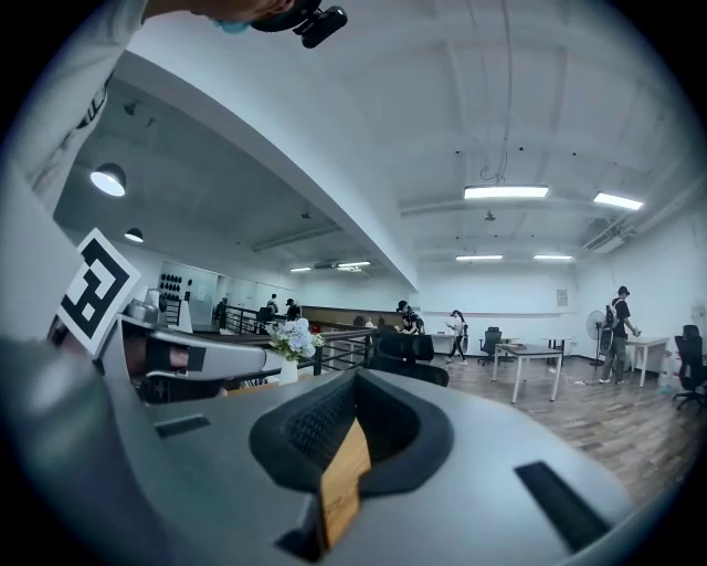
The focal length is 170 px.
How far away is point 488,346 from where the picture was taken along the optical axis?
3707 millimetres

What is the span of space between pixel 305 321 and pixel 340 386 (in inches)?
20.27

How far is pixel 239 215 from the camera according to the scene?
11.153 ft

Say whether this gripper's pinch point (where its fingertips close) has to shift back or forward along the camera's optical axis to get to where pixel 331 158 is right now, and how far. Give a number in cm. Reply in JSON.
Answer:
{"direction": "forward", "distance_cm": 122.3}

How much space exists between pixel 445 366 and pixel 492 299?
2.480 m

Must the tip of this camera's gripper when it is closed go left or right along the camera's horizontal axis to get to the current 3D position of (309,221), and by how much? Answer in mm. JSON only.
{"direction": "left", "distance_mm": 1108}

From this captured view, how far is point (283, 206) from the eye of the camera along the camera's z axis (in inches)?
124.85

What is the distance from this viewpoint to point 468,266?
4654 mm

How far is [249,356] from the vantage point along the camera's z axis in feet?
0.408

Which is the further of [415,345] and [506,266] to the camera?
[506,266]

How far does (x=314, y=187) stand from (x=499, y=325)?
5.617 metres

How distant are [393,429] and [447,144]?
9.743ft

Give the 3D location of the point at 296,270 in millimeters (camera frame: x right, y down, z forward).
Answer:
(-2156, -591, 5751)

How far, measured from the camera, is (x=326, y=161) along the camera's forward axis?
4.139 feet

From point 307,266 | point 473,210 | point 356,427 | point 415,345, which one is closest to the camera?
point 356,427

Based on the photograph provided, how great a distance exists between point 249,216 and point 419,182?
12.583 ft

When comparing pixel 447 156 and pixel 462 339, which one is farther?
pixel 462 339

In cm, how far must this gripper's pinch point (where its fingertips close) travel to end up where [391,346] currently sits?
100.2

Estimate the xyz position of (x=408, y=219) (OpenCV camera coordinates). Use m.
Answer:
(1.142, -1.503, 3.484)

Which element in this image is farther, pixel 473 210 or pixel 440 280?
pixel 440 280

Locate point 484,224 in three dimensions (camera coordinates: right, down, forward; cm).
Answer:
(294.3, -143.1, 317.8)

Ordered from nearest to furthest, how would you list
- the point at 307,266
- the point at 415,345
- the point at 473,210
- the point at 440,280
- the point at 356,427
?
the point at 356,427 < the point at 415,345 < the point at 473,210 < the point at 440,280 < the point at 307,266

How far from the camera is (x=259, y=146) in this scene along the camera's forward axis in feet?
2.620

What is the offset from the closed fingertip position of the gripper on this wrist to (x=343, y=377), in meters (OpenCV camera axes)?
(-0.002, 0.003, -0.011)

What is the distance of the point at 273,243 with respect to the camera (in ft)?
15.403

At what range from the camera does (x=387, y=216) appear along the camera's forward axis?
8.647 feet

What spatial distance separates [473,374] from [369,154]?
14.927 ft
